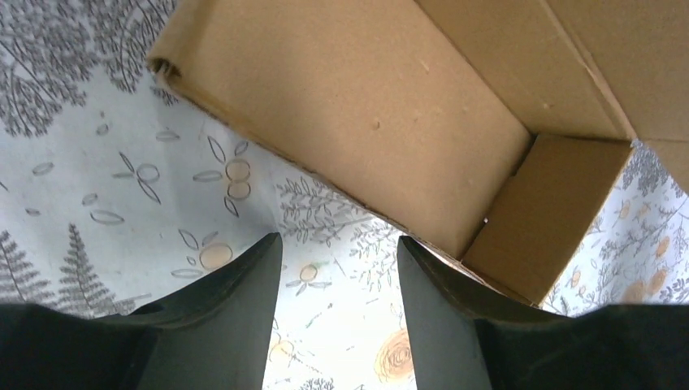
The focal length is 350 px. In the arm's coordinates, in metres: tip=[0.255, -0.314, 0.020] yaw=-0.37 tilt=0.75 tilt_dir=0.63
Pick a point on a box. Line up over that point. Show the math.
Box: pixel (462, 107)
Where the gripper would land: (326, 231)
Gap right in the image ≈ 0.070 m
Gap up in the image ≈ 0.055 m
Image right, in the arm's axes = (cos(yaw), sin(yaw)) = (cos(-0.37), sin(-0.37)) = (0.932, -0.362)
Image up, in the arm's axes = (-sin(yaw), cos(yaw)) = (0.362, 0.932)
Move = gap right × image right + gap up × image up = 0.070 × (0.932, -0.362) + 0.055 × (0.362, 0.932) = (0.085, 0.026) m
Goal = tip + move = (0.255, -0.314) + (0.085, 0.026) = (0.340, -0.288) m
Length of the move = √(0.085² + 0.026²) = 0.089 m
Lined up before the move (within 0.02 m)? 0.089 ≥ 0.02, so no
